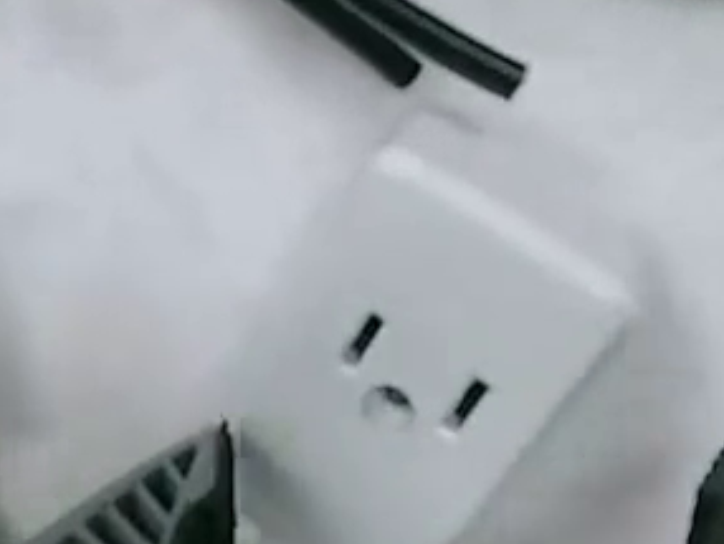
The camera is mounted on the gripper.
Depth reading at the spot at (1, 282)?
Roughly 144 mm

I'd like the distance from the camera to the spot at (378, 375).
Roughly 130 mm

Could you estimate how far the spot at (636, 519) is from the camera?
Roughly 137 mm

